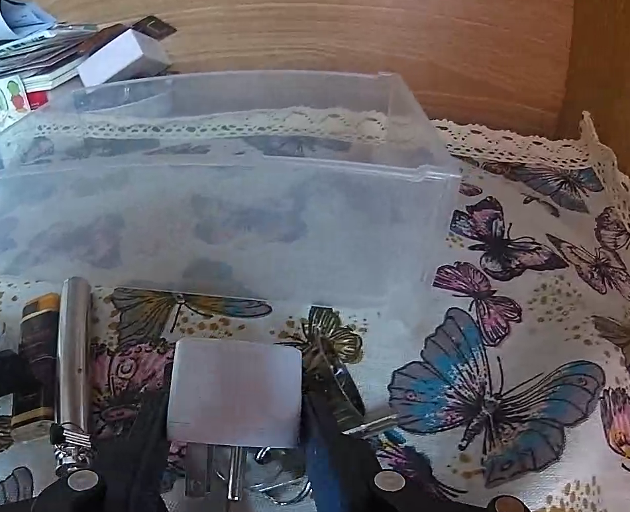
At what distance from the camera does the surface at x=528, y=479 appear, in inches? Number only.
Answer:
4.0
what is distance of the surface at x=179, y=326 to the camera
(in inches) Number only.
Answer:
6.7
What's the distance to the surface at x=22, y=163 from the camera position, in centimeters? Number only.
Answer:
22.5
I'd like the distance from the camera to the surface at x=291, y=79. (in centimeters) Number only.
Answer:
26.5
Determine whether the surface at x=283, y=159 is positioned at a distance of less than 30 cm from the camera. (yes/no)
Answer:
Yes.
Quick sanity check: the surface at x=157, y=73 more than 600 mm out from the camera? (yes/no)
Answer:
No.
